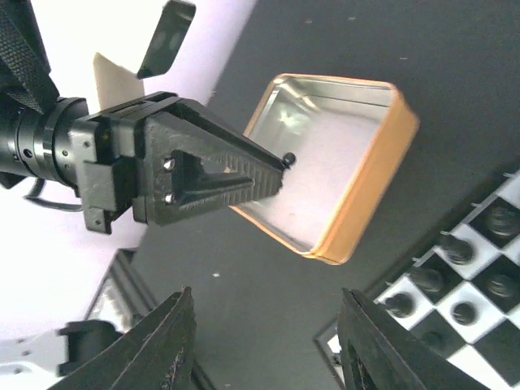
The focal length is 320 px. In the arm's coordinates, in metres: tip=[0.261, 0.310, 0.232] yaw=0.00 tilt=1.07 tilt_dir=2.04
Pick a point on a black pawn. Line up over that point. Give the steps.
Black pawn: pixel (457, 249)
Spot straight below the gripper: (443, 331)
Gap right in the image ≈ 0.024 m
Gap up in the image ≈ 0.058 m
Image right, in the arm's axes = (cos(yaw), sin(yaw)) = (cos(0.00), sin(0.00)) = (1.000, 0.000)
Image up, in the arm's axes = (-sin(yaw), cos(yaw)) = (0.000, 1.000)
Move = gap right * image right + gap up * image up = 0.024 * (1.000, 0.000) + 0.058 * (0.000, 1.000) = (0.024, 0.058) m
Target = tip + move = (0.261, 0.310) + (0.024, 0.058) = (0.285, 0.368) m
Distance to move = sqrt(0.024^2 + 0.058^2) = 0.063 m
Lined up already (within 0.02 m)? 0.063 >= 0.02, so no
